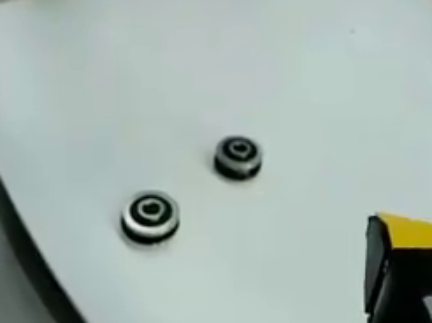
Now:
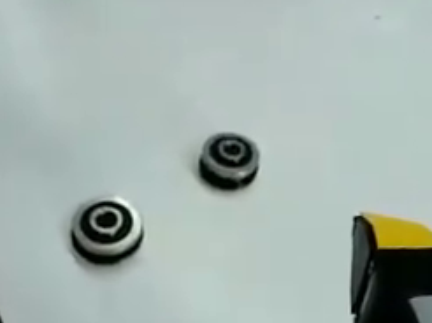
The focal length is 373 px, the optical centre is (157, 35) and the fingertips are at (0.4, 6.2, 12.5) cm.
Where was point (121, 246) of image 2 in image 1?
[163, 229]
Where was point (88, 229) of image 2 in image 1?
[137, 216]
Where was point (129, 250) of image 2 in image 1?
[169, 232]
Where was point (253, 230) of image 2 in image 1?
[267, 218]
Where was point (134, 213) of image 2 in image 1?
[172, 203]
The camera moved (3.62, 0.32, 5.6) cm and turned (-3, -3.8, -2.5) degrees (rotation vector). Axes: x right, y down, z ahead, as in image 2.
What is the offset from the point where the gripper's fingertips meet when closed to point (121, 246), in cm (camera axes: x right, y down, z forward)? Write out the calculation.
Match in image 1: (163, 229)
Lens distortion: too large to triangulate
Depth by eye ≈ 18.3 cm
Right of the camera ≈ -2.0 cm
Down from the camera ≈ 11.8 cm
From the fingertips = (right, down, depth) - fingertips = (-2.0, 11.8, 18.3) - (0.4, 6.2, 12.5) = (-2.4, 5.6, 5.8) cm
Between the fingers? no
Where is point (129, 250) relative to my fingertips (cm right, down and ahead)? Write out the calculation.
Match in image 1: (169, 232)
Lens distortion: too large to triangulate
Depth by eye ≈ 18.7 cm
Right of the camera ≈ -1.6 cm
Down from the camera ≈ 12.3 cm
From the fingertips = (right, down, depth) - fingertips = (-1.6, 12.3, 18.7) - (0.4, 6.2, 12.5) = (-2.0, 6.1, 6.2) cm
Between the fingers? no
